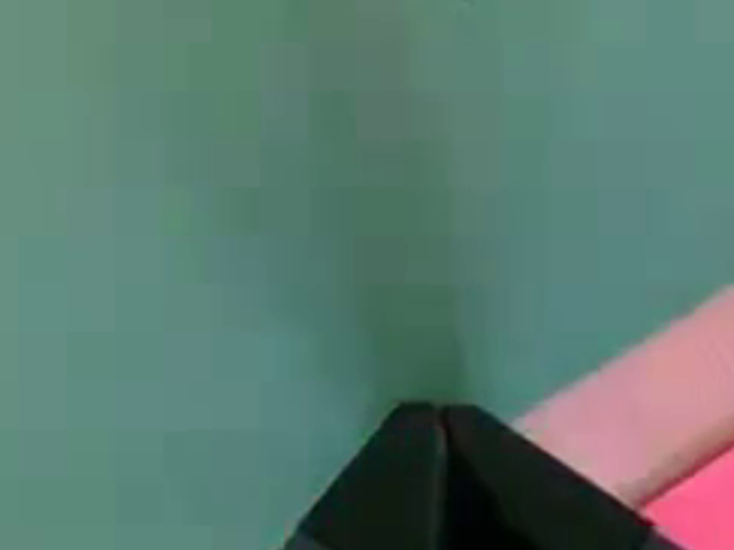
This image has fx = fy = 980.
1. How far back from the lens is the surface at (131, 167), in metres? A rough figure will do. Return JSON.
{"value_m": 0.11}
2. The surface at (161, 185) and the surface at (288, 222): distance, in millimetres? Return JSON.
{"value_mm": 14}
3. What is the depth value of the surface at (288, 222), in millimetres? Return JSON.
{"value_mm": 107}
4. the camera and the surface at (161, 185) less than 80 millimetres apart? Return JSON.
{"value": false}
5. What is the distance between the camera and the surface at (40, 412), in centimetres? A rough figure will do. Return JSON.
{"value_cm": 11}
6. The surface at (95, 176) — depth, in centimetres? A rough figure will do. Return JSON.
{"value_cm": 11}
